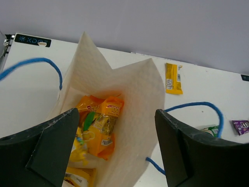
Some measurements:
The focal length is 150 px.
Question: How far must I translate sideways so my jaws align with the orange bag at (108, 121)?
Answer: left: 28 mm

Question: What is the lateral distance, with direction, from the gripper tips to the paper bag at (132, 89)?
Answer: right: 29 mm

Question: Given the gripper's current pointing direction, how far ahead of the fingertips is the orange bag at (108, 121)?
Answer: approximately 108 mm

